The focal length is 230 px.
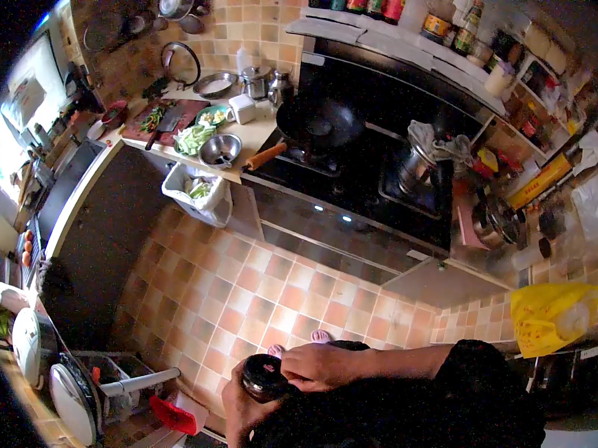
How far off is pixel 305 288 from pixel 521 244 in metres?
1.252

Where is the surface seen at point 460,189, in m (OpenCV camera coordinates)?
(0.655, -0.150, 0.770)

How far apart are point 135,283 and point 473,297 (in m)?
2.159

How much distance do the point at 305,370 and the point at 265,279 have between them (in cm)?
112.5

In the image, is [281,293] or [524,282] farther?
[281,293]

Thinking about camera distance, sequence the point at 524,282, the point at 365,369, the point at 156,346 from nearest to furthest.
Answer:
the point at 365,369
the point at 524,282
the point at 156,346

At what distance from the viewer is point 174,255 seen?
1.312 metres

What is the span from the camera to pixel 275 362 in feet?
1.182

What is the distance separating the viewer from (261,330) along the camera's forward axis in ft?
4.161

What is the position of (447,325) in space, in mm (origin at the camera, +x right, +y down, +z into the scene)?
(910, 642, 1114)

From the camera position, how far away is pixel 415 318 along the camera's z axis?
1311 millimetres

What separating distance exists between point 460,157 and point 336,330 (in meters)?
1.179

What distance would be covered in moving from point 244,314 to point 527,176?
1744 millimetres

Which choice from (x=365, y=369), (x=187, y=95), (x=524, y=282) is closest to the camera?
(x=365, y=369)

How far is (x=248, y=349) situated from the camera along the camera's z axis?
48.72 inches

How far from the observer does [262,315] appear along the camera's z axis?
1316 millimetres

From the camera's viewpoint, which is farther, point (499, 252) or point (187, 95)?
point (187, 95)

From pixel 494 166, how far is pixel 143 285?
2.069 meters

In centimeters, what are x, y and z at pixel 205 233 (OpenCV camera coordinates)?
(-58.6, 5.7, 136.1)

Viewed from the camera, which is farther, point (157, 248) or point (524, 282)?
point (157, 248)

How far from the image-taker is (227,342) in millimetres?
1236

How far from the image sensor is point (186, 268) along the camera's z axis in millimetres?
1322

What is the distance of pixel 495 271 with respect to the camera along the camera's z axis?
711 mm
